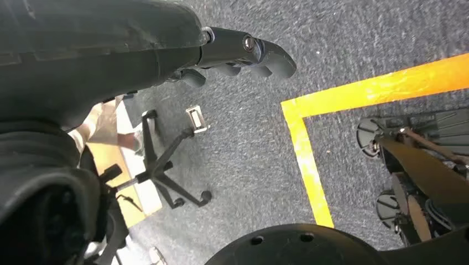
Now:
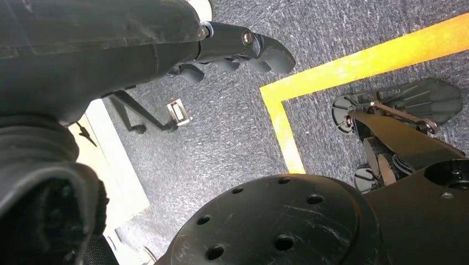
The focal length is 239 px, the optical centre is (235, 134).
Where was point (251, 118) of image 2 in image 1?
[270, 132]
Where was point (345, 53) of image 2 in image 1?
[374, 74]
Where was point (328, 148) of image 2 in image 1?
[349, 170]
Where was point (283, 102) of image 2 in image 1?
[304, 119]
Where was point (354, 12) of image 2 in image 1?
[387, 33]
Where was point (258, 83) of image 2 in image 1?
[279, 97]
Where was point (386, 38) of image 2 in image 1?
[421, 61]
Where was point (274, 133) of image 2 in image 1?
[292, 149]
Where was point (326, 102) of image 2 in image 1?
[350, 123]
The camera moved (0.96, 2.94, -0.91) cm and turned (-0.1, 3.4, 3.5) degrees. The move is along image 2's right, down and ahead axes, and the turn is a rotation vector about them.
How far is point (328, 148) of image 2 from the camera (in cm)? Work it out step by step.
Same point in image 1: (349, 170)
Lens distortion: small
With the camera's turn undone = (349, 170) rotated by (0.1, -3.4, -3.5) degrees = (334, 162)
Shift in y = 162 − 148 = 14 px
Pixels from centre = 162 − 134 = 28 px
Depth = (focal length × move down − pixels from centre × move ahead) / shift = (239 × 2.94 − 28 × (-0.91)) / 14 = (702.66 − (-25.48)) / 14 = 728.14 / 14 = 52.0 cm
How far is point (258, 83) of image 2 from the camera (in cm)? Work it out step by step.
Same point in image 1: (279, 97)
Lens distortion: small
With the camera's turn undone = (279, 97) rotated by (0.1, -3.4, -3.5) degrees = (262, 95)
Shift in y = 95 − 83 = 12 px
Pixels from centre = 95 − 134 = -39 px
Depth = (focal length × move down − pixels from centre × move ahead) / shift = (239 × 2.94 − (-39) × (-0.91)) / 12 = (702.66 − 35.49) / 12 = 667.17 / 12 = 55.6 cm
